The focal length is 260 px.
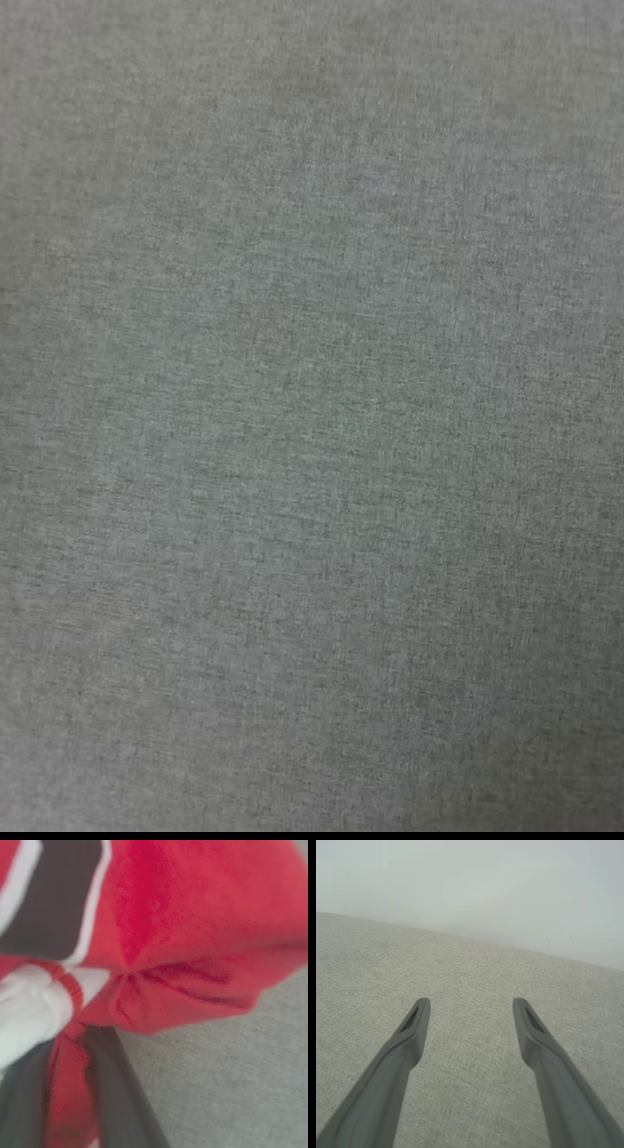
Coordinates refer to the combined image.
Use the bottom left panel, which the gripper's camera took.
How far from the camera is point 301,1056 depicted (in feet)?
0.419

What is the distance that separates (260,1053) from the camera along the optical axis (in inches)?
4.76

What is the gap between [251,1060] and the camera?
0.393ft

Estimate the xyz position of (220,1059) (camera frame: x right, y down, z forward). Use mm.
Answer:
(26, 26, 115)

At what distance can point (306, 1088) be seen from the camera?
5.11 inches

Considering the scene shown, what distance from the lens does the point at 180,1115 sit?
0.364ft

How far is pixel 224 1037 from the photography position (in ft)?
0.378

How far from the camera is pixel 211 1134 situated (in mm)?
116

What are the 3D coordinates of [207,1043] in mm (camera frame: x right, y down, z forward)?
(20, 20, 113)

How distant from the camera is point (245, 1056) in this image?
0.119 meters

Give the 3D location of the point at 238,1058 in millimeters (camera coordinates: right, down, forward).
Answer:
(33, 26, 118)

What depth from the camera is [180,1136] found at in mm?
112
